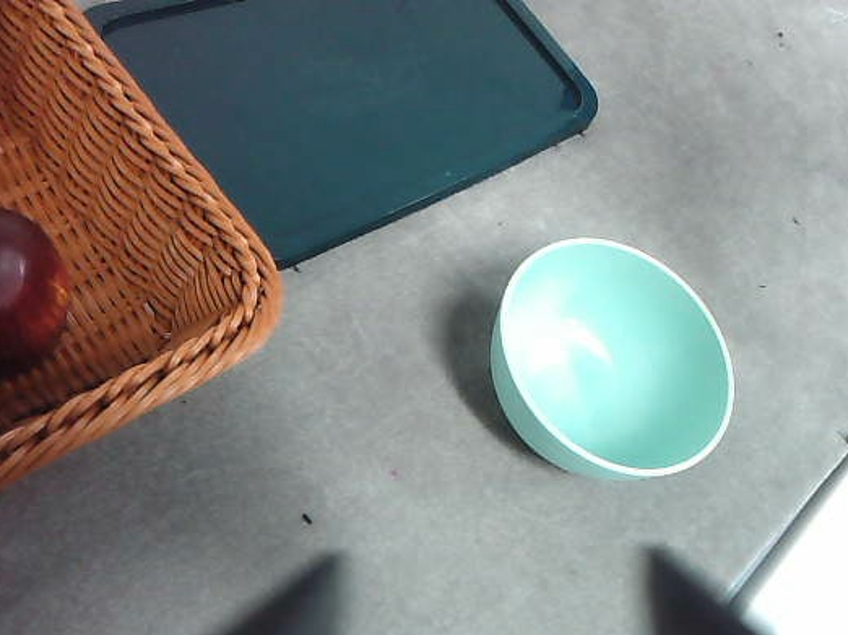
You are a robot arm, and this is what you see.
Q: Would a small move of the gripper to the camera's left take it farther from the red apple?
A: No
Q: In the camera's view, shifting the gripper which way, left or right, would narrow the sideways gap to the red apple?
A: Left
